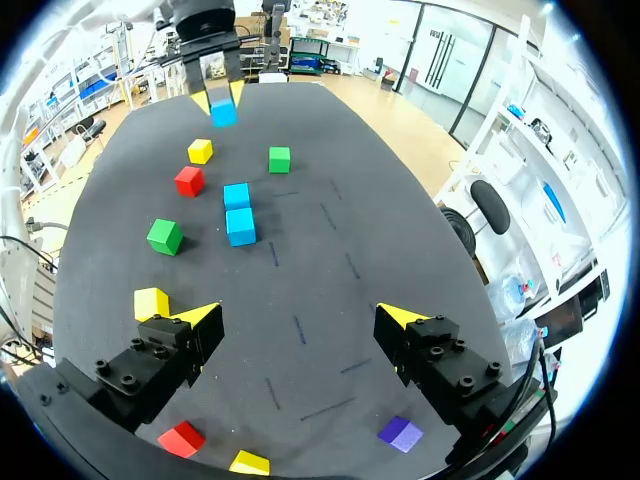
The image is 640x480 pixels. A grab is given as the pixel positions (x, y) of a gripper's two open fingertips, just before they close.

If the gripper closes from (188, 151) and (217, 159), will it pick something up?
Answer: Yes

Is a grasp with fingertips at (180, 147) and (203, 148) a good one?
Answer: No

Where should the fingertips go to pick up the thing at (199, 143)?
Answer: [[180, 162], [223, 150]]

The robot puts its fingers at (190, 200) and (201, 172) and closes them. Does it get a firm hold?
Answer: Yes

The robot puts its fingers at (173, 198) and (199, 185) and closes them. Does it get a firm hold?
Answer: No

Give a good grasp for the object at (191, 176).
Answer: [[173, 202], [204, 169]]

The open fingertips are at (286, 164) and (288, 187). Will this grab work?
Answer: No

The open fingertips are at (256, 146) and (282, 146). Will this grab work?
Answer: No

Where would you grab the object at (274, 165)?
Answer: [[262, 163], [295, 164]]

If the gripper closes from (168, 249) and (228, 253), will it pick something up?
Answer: No

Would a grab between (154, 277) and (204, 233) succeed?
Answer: No

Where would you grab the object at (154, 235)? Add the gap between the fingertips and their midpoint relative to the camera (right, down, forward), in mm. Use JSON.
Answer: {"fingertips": [[143, 241], [194, 245]], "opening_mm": 78, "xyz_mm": [-168, 12, 216]}

